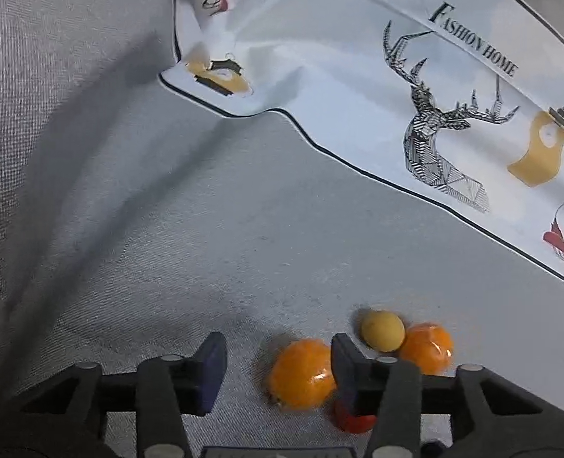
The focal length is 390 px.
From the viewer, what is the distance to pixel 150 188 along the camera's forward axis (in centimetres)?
23.2

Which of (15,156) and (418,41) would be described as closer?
(15,156)

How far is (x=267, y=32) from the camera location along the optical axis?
1.204ft

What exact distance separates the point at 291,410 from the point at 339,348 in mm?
100

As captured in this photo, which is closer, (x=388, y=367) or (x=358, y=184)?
(x=388, y=367)

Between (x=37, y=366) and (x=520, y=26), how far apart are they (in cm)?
51.1

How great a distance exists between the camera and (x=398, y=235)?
0.308m

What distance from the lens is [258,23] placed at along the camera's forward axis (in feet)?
1.188

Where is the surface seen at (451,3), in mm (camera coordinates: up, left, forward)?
(235, -173, 324)

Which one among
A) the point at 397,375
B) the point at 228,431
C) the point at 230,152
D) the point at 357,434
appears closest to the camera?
the point at 397,375

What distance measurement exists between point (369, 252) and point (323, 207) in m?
0.048

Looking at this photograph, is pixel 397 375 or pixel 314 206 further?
pixel 314 206

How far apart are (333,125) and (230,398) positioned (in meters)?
0.248

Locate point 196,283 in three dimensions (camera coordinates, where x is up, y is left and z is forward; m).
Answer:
(-0.031, 0.048, 0.216)

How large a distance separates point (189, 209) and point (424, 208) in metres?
0.216

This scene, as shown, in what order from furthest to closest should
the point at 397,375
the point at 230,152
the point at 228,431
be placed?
the point at 230,152 > the point at 228,431 > the point at 397,375

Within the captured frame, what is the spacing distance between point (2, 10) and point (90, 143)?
0.114 metres

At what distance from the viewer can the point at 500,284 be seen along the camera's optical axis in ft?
1.103

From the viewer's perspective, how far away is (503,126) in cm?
39.7

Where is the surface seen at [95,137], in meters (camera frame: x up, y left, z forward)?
(0.055, 0.109, 0.206)

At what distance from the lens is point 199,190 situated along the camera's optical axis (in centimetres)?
24.1

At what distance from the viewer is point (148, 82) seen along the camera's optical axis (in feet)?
0.844

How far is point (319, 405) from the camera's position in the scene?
19.0cm
